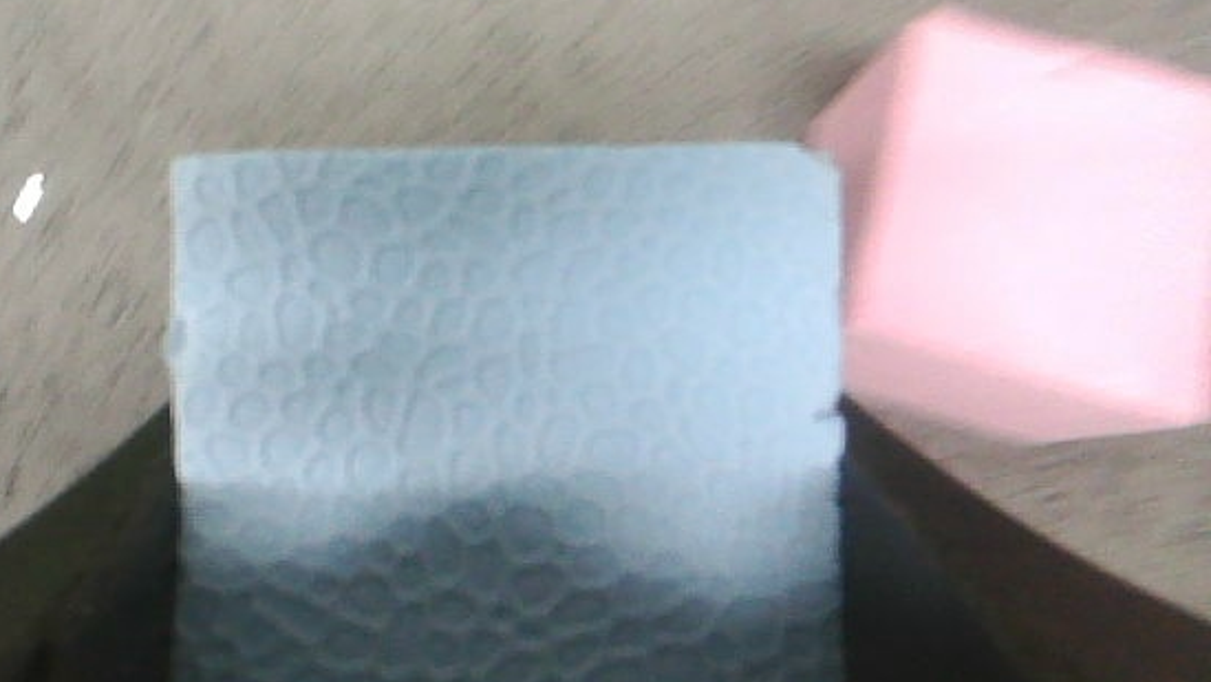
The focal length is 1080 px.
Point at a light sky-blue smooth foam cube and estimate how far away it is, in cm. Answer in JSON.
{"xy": [512, 433], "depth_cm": 9.1}
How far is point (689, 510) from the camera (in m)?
0.09
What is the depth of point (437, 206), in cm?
9.3
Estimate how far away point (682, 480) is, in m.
0.09
